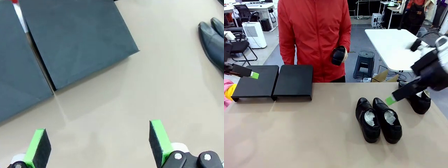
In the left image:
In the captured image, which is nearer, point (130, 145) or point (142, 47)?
point (130, 145)

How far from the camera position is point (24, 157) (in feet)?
0.33

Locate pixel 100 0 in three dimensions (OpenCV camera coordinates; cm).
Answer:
(-2.5, -20.2, 41.5)

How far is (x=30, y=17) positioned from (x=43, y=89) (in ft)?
0.53

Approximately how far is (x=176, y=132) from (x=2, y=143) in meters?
0.43

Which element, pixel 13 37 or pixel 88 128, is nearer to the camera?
pixel 13 37

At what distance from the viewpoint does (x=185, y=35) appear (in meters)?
0.56

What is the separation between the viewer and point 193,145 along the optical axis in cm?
44.9

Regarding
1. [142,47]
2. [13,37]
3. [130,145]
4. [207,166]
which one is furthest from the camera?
[142,47]

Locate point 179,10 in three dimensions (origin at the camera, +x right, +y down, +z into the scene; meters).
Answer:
(0.250, -0.261, 0.601)

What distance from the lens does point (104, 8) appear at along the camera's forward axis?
16.39 inches

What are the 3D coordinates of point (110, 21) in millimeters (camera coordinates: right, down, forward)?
(-3, -148, 418)

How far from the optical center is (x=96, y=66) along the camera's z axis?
1.297ft

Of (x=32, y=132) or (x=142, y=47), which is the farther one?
(x=142, y=47)

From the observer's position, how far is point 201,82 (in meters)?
0.52

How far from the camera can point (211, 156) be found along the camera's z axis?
0.292ft

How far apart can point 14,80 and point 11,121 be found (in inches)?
4.25

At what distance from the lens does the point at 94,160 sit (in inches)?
15.40

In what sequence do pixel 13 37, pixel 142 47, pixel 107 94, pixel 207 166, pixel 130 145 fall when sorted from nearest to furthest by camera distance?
pixel 207 166 → pixel 13 37 → pixel 130 145 → pixel 107 94 → pixel 142 47

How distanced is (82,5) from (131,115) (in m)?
0.29

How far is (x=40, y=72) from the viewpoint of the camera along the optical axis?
35.4 cm

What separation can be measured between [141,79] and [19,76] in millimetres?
296

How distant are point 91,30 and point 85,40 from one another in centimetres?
2.8
